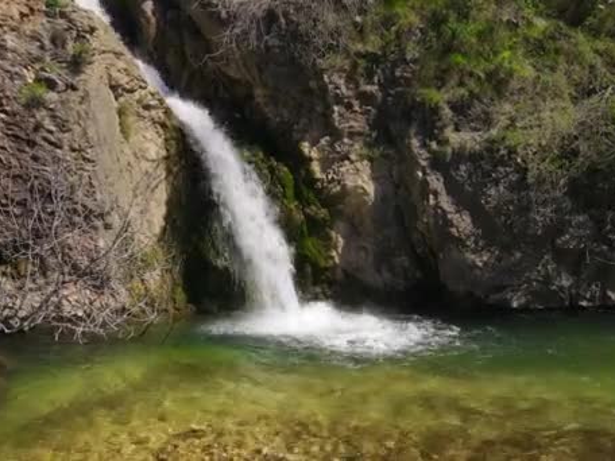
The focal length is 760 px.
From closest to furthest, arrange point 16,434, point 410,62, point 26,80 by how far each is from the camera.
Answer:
point 16,434 < point 26,80 < point 410,62

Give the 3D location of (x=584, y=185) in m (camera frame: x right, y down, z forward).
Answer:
(4.17, -0.68, 11.58)

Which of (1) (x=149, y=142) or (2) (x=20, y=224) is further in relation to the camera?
(1) (x=149, y=142)

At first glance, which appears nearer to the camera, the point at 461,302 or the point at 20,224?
the point at 20,224

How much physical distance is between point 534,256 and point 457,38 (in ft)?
12.0

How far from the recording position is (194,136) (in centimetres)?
1214

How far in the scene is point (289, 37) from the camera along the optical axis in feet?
39.9

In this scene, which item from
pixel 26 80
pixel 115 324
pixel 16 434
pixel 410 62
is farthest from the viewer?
pixel 410 62

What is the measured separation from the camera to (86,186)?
10097mm

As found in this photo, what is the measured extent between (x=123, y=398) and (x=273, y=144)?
245 inches

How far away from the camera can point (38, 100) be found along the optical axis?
10.1 metres

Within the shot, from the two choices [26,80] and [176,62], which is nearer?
[26,80]

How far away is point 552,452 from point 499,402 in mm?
1211

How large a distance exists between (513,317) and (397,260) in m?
1.94

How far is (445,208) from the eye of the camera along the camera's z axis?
11.5 m

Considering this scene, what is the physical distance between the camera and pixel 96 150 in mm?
10474

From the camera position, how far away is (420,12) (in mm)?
12374

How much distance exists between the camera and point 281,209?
12141mm

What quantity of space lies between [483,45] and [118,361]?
771 centimetres

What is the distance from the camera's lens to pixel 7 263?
928 cm

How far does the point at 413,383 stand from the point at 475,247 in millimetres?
4121

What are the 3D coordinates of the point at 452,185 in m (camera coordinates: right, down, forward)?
(2.19, -0.68, 11.56)

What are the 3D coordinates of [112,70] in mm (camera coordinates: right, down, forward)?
(-2979, -2444, 11465)
